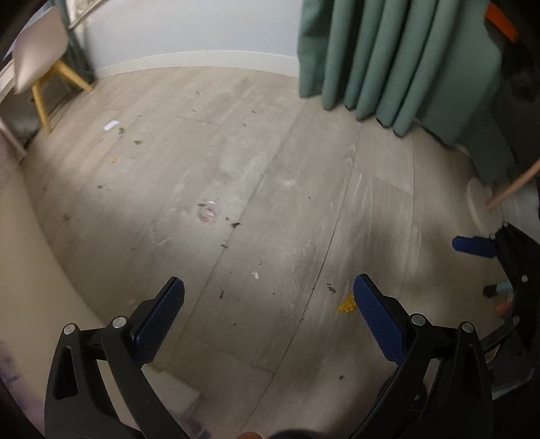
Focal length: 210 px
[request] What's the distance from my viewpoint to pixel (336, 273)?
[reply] 13.5in
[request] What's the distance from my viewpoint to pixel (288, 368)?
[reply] 10.9in
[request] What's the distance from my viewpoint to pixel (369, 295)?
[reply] 3.5in
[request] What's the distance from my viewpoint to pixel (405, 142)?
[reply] 18.7in
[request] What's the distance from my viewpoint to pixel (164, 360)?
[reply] 10.9in
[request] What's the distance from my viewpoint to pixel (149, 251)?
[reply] 14.2in
